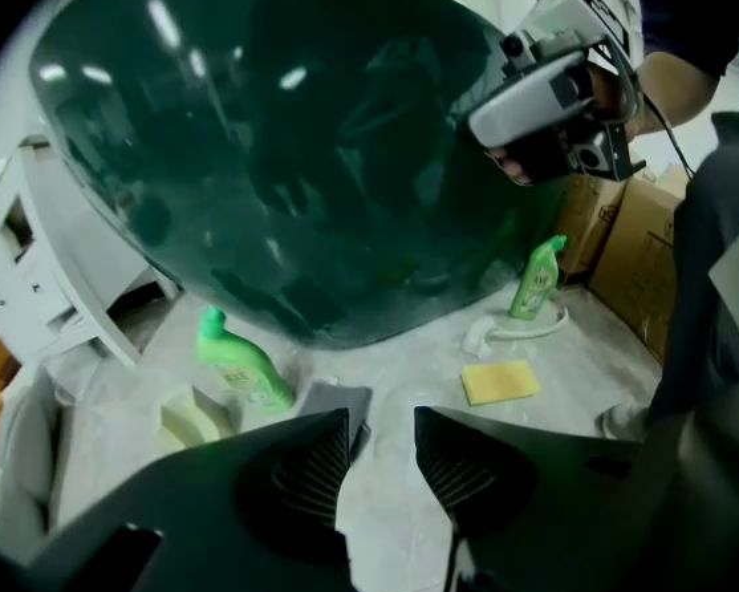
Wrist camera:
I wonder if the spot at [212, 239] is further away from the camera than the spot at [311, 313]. No.
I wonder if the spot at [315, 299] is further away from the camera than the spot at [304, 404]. No.
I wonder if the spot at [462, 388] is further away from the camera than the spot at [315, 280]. Yes.
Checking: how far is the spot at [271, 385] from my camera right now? 0.303 meters.
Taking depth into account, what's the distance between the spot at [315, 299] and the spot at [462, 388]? 0.321 meters.
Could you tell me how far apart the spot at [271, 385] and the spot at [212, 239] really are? 0.244 meters.
